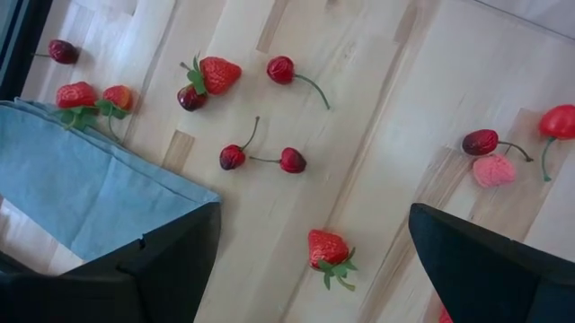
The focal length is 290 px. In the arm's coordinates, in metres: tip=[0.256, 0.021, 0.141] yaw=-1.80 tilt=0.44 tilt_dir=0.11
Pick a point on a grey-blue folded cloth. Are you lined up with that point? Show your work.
Grey-blue folded cloth: at (85, 194)
Spot straight below the gripper: (328, 196)
Gap right in the picture ≈ -0.238 m
Gap up in the picture ≈ 0.002 m
Picture right, in the arm's axes = (cos(yaw), sin(yaw)) = (cos(-1.80), sin(-1.80)) = (-0.227, -0.974)
Picture up, in the arm's axes = (-sin(yaw), cos(yaw)) = (0.974, -0.227)
Move = gap right × picture right + gap up × picture up = -0.238 × (-0.227, -0.974) + 0.002 × (0.974, -0.227) = (0.056, 0.231) m
Target = tip + move = (0.256, 0.021) + (0.056, 0.231) = (0.312, 0.252) m
Length of the move = √(0.056² + 0.231²) = 0.238 m
Lined up (within 0.02 m)? 0.238 ≥ 0.02, so no
